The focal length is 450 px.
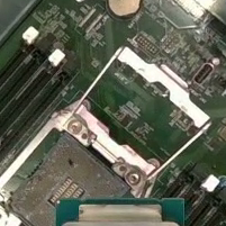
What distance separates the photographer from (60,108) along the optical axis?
10.77 inches

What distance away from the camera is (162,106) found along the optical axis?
0.276 m

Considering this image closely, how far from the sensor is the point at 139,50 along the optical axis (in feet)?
0.907

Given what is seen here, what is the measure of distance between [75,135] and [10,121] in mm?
41

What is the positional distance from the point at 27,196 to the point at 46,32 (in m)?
0.101

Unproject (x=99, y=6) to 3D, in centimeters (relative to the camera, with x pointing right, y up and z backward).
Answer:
(-0.9, 6.7, -27.7)

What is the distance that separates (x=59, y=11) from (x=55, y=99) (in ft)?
0.181

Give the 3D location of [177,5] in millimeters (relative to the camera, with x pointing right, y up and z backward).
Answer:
(40, 68, -278)

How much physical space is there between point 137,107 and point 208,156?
52 mm

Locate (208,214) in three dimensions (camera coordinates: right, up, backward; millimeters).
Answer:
(56, -59, -269)

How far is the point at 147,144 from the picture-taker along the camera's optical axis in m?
0.275

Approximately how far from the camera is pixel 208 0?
29.1 centimetres

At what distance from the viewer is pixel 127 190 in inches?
10.59

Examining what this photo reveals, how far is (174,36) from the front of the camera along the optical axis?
27.7cm

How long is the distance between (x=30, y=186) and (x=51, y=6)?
0.112 metres

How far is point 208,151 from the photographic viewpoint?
0.276 metres

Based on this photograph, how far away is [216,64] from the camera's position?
265 mm
